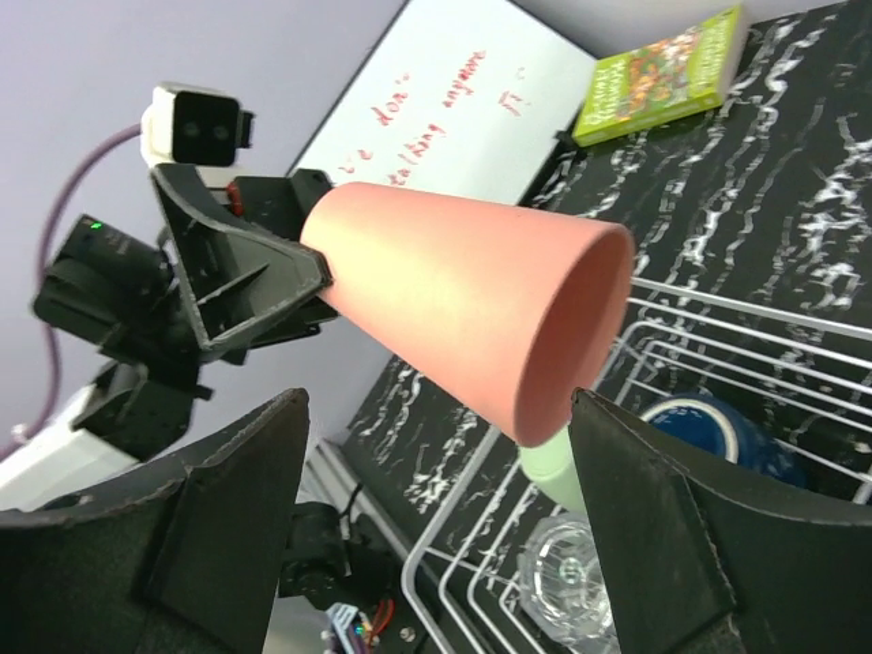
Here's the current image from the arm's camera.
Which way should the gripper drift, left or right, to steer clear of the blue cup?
Left.
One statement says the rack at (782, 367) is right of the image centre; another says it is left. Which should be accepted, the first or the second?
The first.
